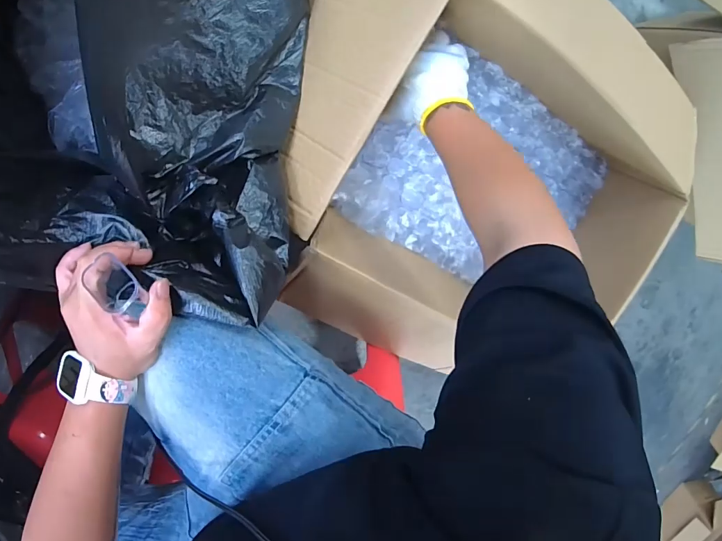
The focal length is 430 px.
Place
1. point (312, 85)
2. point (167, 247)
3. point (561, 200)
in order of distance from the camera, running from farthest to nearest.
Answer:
1. point (561, 200)
2. point (312, 85)
3. point (167, 247)

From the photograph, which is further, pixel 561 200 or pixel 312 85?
pixel 561 200

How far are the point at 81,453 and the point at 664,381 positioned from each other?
1.813 meters

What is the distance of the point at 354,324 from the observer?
636 mm

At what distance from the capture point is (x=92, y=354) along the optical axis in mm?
303

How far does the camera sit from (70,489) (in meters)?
0.257

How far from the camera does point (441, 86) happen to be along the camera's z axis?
19.34 inches

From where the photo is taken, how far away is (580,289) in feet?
0.923

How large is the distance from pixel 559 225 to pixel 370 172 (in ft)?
1.287

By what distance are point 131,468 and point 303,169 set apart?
593 millimetres

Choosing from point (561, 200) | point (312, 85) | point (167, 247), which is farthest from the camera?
point (561, 200)

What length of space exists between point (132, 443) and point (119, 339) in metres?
0.497

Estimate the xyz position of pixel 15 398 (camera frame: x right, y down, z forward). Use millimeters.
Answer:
(-608, 227, 551)

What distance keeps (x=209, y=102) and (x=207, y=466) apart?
37.5cm

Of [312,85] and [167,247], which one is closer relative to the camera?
[167,247]

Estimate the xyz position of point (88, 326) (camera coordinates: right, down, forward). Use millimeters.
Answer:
(-213, 43, 285)

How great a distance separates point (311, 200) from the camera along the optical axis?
473 millimetres

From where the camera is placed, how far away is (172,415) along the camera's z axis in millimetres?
355

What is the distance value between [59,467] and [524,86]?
79.5 centimetres

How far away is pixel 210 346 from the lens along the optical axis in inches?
13.97

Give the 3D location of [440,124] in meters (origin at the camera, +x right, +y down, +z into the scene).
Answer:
(0.090, -0.161, 0.449)

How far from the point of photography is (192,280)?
0.352 metres

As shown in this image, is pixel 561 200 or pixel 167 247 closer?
pixel 167 247
